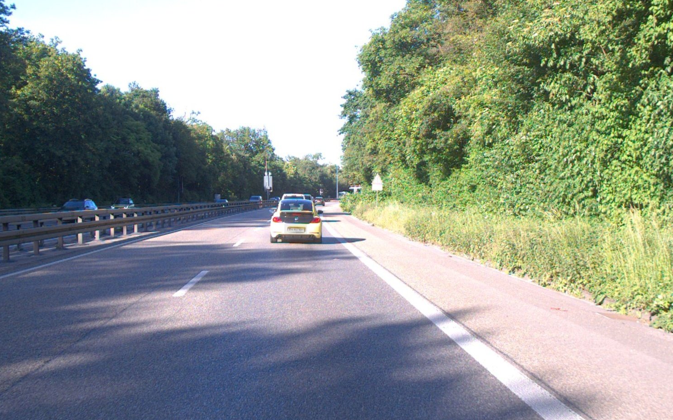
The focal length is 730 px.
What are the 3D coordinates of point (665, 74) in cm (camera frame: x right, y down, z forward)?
(674, -266, 1536)

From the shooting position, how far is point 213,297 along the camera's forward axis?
1116 centimetres

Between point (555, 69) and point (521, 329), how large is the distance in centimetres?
1531

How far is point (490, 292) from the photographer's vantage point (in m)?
12.4

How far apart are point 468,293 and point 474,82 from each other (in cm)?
2239

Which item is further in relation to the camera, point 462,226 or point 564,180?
point 462,226

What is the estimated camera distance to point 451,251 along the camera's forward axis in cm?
2276

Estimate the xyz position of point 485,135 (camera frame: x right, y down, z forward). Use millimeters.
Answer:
(6346, -3049, 31666)

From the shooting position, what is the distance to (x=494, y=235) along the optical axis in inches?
737

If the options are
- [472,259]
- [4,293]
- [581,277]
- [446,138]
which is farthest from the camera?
[446,138]

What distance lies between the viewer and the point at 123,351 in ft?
23.6

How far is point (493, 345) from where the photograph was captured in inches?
313

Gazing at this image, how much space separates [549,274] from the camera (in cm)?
1414

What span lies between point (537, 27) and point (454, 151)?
18.0m

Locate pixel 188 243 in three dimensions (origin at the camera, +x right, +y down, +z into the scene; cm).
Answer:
(-483, 105, 2373)

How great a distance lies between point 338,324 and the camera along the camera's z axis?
894 cm

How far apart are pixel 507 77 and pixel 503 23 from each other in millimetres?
3130

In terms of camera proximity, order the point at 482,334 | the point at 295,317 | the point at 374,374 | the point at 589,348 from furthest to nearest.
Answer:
the point at 295,317 → the point at 482,334 → the point at 589,348 → the point at 374,374

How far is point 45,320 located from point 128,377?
3.13 meters

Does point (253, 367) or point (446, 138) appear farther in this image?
point (446, 138)

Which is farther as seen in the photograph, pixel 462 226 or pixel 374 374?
pixel 462 226

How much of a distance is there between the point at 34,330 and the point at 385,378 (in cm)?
424

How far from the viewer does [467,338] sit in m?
8.24
